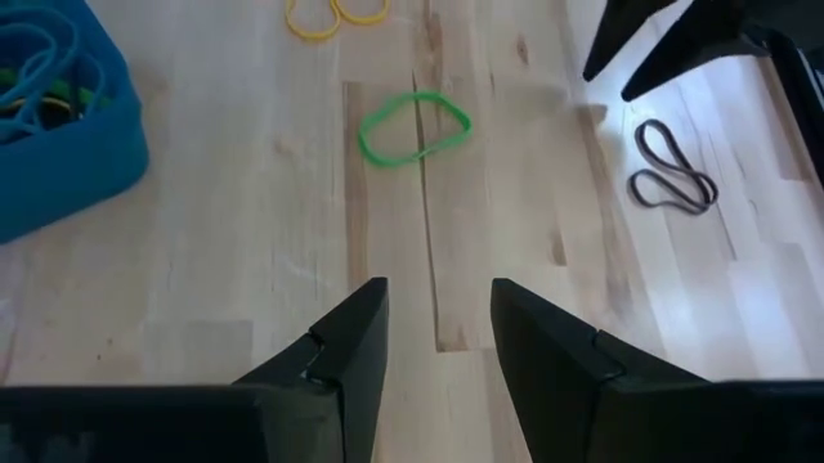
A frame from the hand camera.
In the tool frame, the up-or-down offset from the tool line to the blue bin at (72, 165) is 2.5 cm up.
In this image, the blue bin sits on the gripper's left.
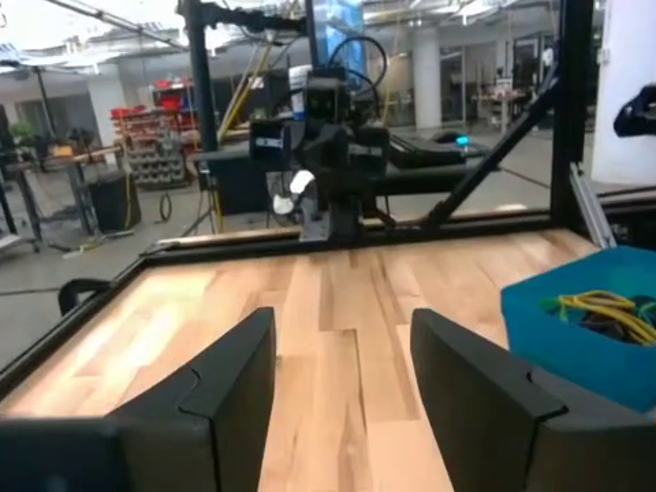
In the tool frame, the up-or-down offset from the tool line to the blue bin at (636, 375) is 11.4 cm down.
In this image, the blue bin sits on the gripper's right.
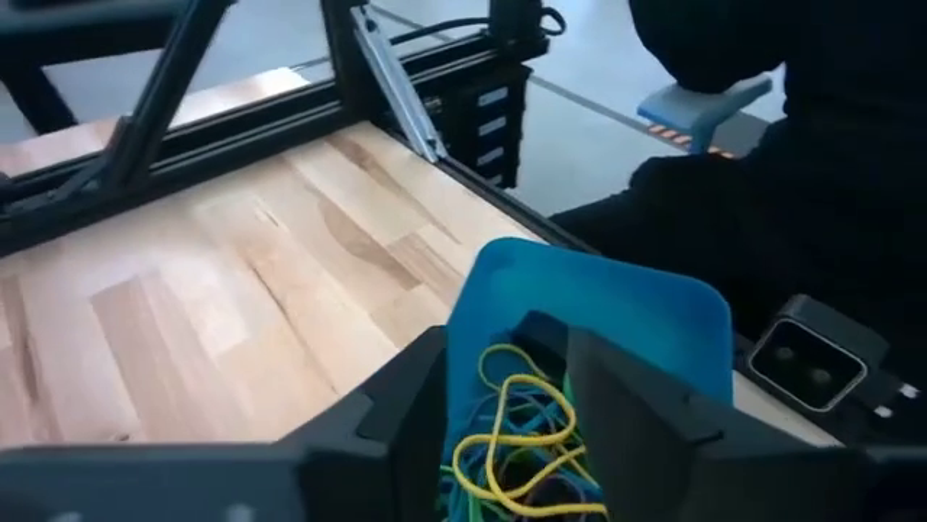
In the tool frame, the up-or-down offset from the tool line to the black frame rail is 0.5 cm up.
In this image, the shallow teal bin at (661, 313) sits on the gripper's right.
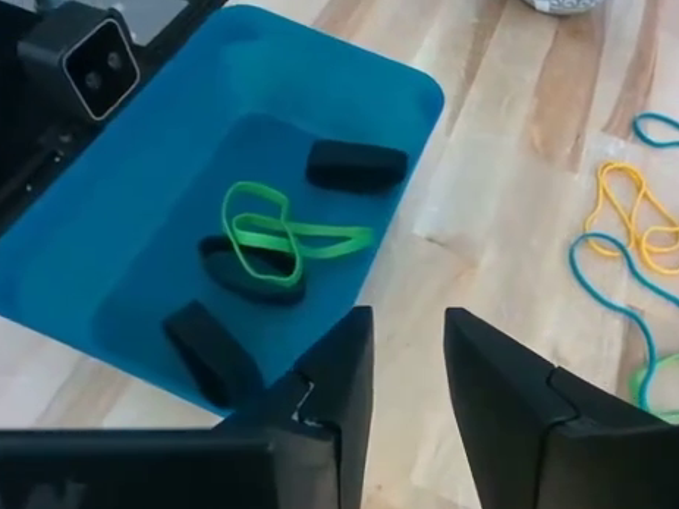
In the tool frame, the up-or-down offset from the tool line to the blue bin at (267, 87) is 4.7 cm up.
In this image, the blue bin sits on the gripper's left.
